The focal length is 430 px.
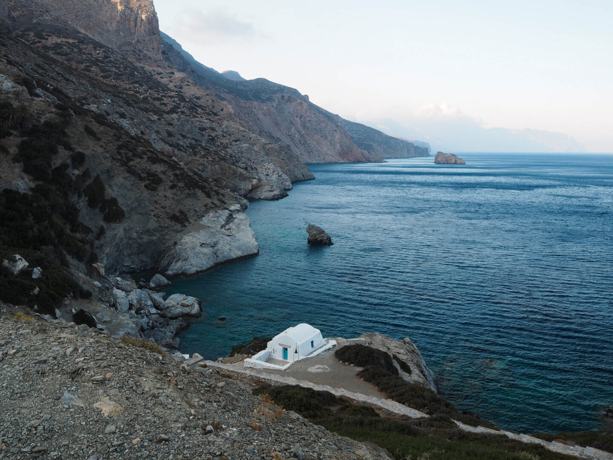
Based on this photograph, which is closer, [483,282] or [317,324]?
[317,324]

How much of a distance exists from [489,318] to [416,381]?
47.8ft

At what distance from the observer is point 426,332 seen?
3631 cm

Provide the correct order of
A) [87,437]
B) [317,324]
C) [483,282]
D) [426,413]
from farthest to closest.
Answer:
[483,282]
[317,324]
[426,413]
[87,437]

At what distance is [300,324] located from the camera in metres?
31.3

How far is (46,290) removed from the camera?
979 inches

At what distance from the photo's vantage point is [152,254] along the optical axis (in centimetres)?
5284

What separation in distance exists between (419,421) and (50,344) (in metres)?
15.2

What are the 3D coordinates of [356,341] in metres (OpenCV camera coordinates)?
(3.66, 8.24, 31.45)

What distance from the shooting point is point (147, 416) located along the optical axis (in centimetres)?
1005

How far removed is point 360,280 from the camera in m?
49.2

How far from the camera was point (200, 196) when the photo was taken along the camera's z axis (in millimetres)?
61625

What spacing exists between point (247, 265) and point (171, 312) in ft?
56.5

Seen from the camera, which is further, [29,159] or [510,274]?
[510,274]

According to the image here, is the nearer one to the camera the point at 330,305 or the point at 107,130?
the point at 330,305

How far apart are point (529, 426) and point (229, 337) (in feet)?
74.0

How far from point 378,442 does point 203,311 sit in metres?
30.7

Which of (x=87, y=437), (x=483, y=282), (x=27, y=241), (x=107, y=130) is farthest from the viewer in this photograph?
(x=107, y=130)

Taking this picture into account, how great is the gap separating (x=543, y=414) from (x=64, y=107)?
55.8 m

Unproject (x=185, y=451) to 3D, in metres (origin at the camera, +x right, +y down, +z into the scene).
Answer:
(-2.61, 4.79, 9.23)

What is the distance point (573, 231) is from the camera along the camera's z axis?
234 feet

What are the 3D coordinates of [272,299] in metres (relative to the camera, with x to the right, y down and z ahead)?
(-3.51, 7.18, 44.28)

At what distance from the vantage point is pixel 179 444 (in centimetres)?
938
